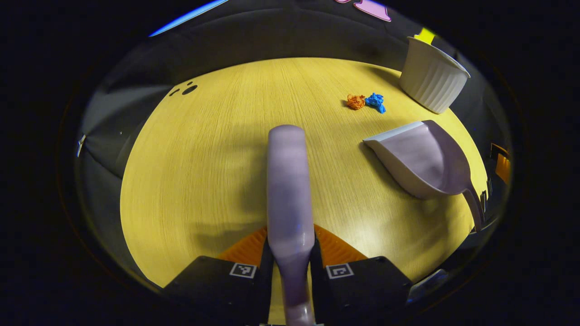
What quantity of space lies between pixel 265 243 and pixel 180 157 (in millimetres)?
203

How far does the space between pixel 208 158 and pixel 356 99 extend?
0.894 ft

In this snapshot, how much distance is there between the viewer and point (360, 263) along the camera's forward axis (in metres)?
0.060

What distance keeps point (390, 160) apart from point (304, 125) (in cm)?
13.7

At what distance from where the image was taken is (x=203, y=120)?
223mm

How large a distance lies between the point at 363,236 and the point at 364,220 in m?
0.022

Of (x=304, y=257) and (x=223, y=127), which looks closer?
(x=304, y=257)

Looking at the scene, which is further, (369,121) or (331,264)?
(369,121)

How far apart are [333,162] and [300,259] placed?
0.134 meters

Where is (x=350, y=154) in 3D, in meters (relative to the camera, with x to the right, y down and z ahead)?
(0.084, -0.018, 0.183)

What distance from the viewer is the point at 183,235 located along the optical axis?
0.442 feet

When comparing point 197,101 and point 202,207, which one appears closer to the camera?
point 202,207

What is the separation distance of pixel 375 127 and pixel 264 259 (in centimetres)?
25.5

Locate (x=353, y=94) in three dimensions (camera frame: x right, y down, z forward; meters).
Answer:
(0.134, -0.167, 0.244)

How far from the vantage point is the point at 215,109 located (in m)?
0.233

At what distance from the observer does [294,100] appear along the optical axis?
0.769 feet

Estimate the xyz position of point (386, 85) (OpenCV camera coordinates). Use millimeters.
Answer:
(278, -260, 278)

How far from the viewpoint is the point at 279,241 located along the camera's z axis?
0.303ft

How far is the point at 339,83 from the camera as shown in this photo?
10.42 inches

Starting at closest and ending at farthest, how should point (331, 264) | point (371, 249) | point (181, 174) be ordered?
point (331, 264), point (371, 249), point (181, 174)

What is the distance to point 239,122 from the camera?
0.698 feet

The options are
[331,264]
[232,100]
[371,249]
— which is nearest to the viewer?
[331,264]

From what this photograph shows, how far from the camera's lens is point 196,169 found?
179 millimetres
